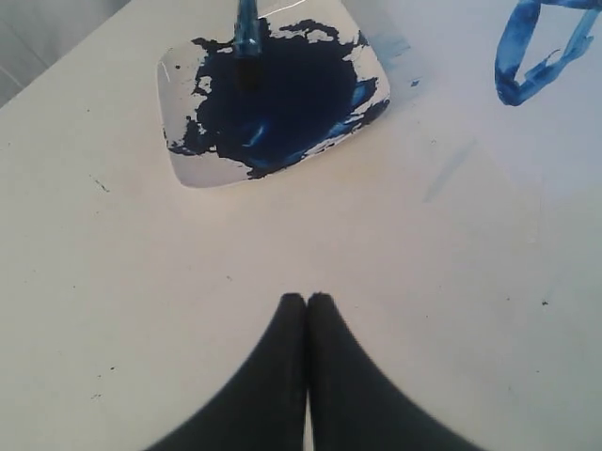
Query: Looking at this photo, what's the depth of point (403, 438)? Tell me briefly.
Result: Somewhere near 6 centimeters.
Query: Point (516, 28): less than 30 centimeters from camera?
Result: No.
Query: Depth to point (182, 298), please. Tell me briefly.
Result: Roughly 42 centimeters.
